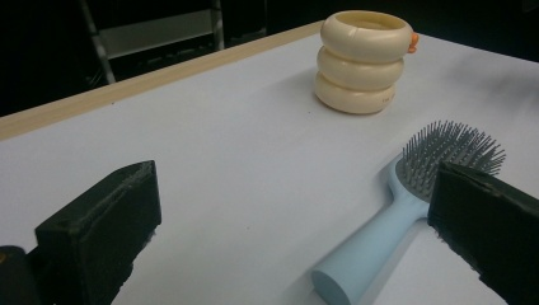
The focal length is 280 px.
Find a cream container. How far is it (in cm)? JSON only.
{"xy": [369, 38], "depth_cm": 28.2}
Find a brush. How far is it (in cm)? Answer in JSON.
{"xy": [448, 142], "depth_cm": 24.7}
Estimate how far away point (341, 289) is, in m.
0.159
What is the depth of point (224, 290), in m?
0.179
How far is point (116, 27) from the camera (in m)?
1.461
